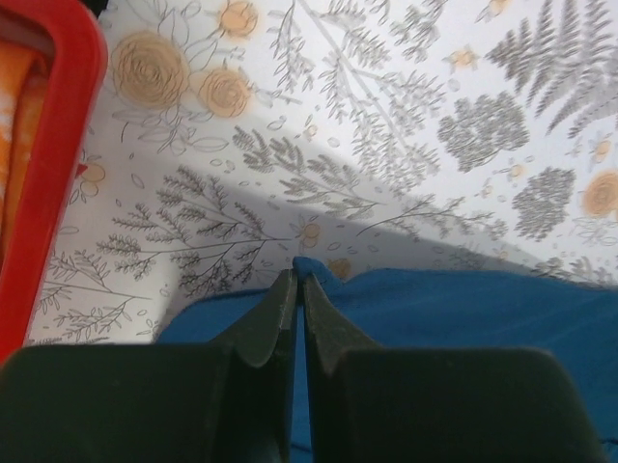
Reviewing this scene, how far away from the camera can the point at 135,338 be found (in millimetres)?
259

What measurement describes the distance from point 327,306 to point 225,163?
0.498ft

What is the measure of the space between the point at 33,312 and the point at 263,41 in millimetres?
178

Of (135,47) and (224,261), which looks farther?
(224,261)

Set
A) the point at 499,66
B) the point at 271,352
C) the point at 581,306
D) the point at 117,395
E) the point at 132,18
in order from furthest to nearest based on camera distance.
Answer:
the point at 581,306 → the point at 499,66 → the point at 132,18 → the point at 271,352 → the point at 117,395

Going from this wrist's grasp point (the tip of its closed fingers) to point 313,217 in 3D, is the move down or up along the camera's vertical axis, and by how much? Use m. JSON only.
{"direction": "up", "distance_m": 0.030}

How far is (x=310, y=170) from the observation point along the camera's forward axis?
9.67 inches

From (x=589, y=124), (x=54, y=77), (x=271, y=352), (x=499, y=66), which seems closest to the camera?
(x=271, y=352)

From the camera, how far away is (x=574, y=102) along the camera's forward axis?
0.275 metres

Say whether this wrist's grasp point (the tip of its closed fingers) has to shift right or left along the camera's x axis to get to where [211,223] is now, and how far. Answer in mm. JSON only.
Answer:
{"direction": "left", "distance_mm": 56}

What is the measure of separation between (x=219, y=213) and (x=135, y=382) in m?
0.216

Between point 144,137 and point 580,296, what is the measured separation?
383 millimetres

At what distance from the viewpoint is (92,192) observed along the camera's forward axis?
0.219 m

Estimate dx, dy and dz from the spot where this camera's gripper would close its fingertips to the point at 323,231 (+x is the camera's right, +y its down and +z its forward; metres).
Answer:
(0.017, -0.020, 0.115)

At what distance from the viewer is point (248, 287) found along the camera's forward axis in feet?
0.873

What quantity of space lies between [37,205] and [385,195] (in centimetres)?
20.2

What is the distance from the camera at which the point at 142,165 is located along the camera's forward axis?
22.0 centimetres

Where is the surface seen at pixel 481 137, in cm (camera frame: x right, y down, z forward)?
(12.8, -6.9, 26.8)

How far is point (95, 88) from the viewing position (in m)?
0.138

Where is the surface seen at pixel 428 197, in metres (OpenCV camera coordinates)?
(0.092, -0.027, 0.275)

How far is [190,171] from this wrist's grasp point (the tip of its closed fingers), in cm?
11.7

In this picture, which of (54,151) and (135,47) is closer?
(54,151)

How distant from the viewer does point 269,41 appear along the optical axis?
21.3 centimetres

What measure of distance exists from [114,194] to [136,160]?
0.025 meters

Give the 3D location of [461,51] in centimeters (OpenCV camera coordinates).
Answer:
(10.3, -11.8, 24.1)

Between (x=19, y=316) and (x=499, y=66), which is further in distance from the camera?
(x=499, y=66)

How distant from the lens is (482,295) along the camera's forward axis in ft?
0.968
